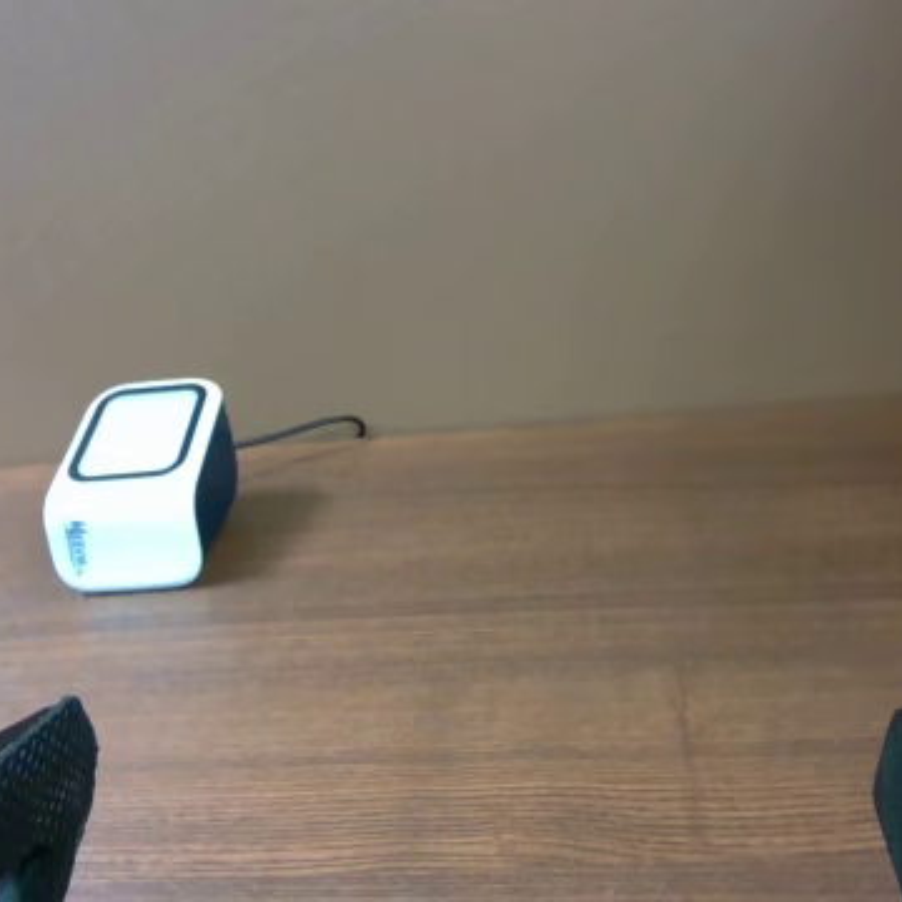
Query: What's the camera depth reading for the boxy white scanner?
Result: 46.6cm
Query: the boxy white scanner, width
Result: 10.8cm
